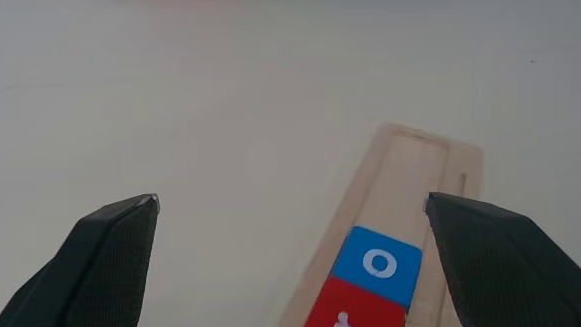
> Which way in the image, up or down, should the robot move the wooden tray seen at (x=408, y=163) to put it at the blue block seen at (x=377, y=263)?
down
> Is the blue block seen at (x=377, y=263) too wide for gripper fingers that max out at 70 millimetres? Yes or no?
No.
